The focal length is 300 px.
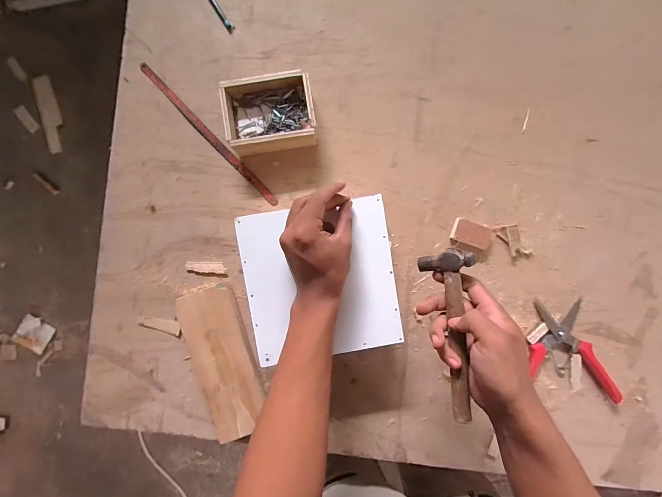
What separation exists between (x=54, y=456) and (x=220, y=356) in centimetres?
136.5

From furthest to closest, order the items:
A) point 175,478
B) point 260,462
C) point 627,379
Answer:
point 175,478 → point 627,379 → point 260,462

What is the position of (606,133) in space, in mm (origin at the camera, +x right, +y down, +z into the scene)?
(424, -178, 456)

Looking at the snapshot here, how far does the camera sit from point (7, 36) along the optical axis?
1164mm

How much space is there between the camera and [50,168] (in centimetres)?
117.9

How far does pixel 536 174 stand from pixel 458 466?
0.45 meters

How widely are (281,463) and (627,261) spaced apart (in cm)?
55.2

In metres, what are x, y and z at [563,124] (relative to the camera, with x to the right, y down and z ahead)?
(0.362, -0.192, 0.461)

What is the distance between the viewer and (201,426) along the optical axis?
0.46 m

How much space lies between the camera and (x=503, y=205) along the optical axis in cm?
45.0

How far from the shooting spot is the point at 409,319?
1.490ft

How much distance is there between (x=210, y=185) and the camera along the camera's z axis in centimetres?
46.5

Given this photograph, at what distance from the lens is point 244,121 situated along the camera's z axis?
1.464ft

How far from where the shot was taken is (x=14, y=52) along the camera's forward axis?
1.17m

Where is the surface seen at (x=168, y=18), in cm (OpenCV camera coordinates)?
(-25.5, -36.1, 46.6)

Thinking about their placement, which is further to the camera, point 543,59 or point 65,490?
point 65,490

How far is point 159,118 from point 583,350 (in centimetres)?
73.0

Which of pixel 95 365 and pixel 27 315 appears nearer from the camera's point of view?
pixel 95 365

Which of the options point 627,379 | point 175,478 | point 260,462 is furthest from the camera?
point 175,478

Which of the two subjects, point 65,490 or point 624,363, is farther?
point 65,490

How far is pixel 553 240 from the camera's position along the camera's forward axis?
446mm

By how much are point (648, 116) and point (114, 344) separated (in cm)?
89.4

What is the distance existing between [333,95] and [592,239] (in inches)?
17.73
